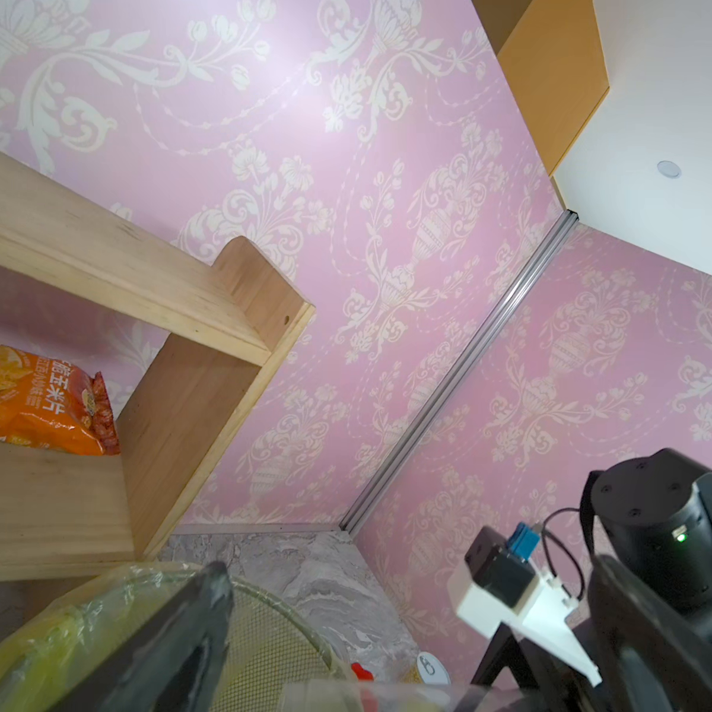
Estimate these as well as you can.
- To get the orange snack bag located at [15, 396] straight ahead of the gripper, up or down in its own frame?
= down
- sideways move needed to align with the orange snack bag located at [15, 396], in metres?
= 0.357 left
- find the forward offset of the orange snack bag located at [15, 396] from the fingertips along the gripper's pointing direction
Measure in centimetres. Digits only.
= 24.0
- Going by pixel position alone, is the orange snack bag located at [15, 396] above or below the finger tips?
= above
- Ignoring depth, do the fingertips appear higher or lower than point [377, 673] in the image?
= higher
